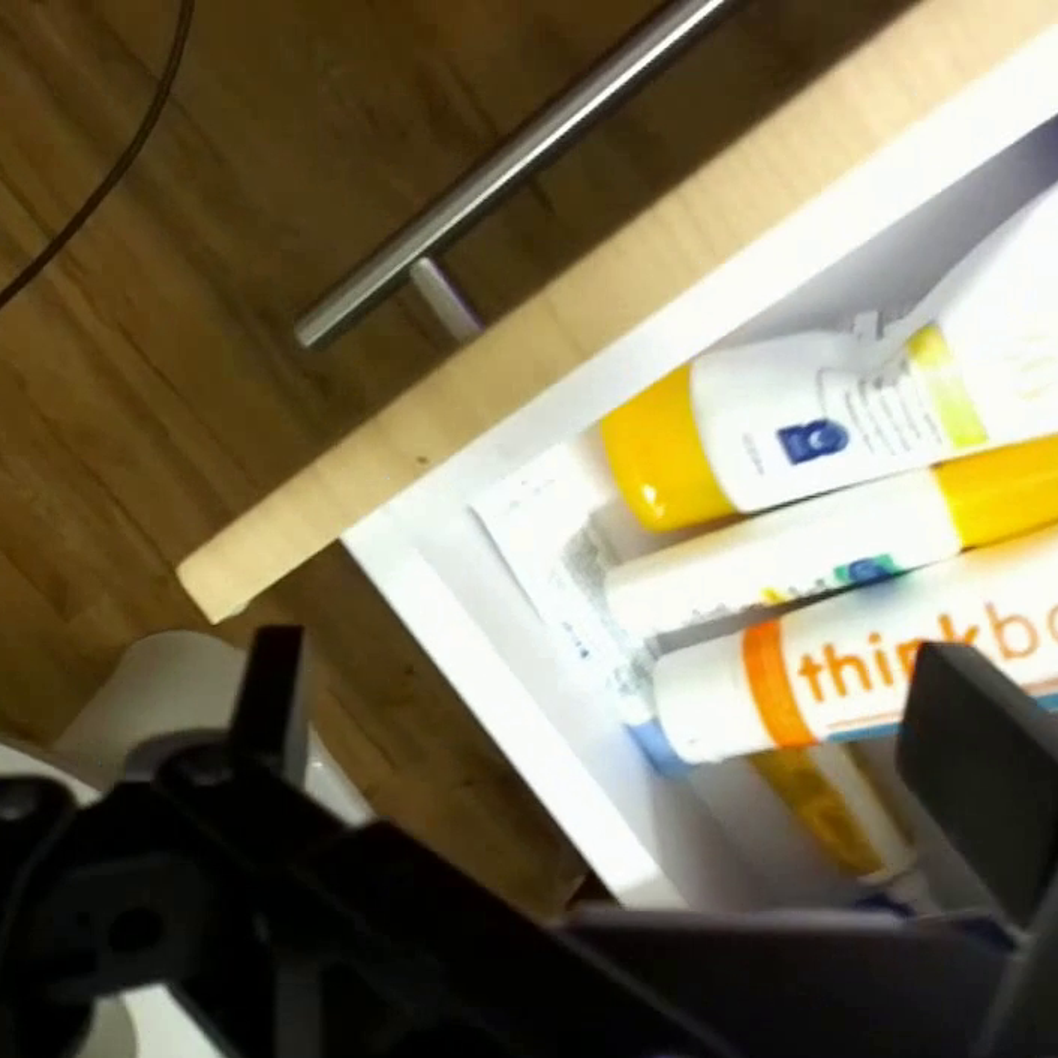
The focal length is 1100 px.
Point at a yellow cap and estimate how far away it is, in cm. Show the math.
Location: (1016, 489)
Opposite edges: (1003, 449), (1025, 533)
Apparent span = √((1025 - 1003)² + (533 - 449)²) = 87 px
Real span ≈ 2.3 cm
Distance = focal length · real span / apparent span = 1100 · 2.3 / 87 = 29.1 cm
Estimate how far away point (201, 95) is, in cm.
107.9
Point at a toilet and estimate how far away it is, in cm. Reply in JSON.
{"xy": [170, 691], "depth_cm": 123.7}
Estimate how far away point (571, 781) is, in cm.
31.8
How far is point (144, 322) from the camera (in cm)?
119.2
